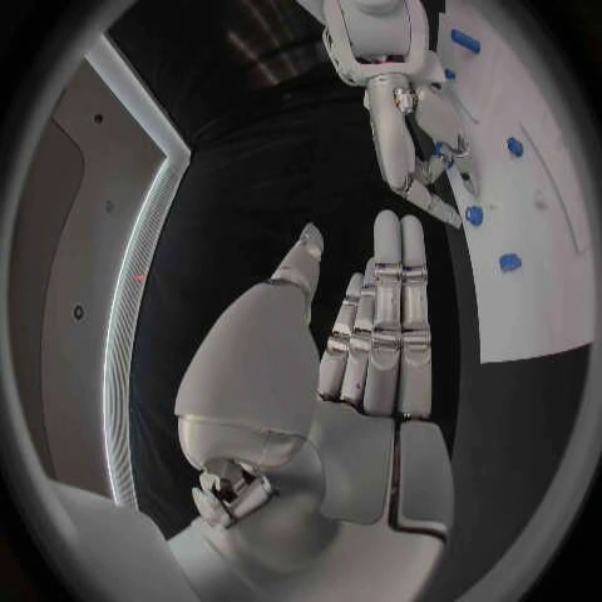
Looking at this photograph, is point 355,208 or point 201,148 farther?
point 201,148

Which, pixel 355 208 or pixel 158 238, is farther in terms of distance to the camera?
pixel 158 238

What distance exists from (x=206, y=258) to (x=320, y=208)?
592 mm

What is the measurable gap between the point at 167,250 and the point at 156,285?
7.65 inches

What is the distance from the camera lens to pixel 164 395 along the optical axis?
614 millimetres

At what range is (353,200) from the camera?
2.237 feet

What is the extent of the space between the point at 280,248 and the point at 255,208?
267 millimetres

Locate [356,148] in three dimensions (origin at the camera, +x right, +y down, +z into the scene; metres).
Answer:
(0.288, -0.661, 0.761)

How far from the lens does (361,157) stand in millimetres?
733

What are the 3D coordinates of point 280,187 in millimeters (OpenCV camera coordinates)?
(-122, -474, 814)

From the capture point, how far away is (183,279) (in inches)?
30.35

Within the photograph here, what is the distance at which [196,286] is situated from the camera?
0.743m

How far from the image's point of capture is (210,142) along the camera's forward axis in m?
1.119

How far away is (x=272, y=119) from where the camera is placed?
3.450ft

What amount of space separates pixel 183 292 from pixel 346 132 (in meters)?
1.153

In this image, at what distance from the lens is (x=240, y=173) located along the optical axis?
36.31 inches

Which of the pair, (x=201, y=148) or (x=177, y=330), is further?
(x=201, y=148)

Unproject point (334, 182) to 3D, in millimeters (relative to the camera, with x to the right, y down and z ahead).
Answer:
(145, -450, 731)

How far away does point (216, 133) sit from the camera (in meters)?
1.078

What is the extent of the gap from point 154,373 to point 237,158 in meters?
1.180

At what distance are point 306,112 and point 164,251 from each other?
1.269 metres
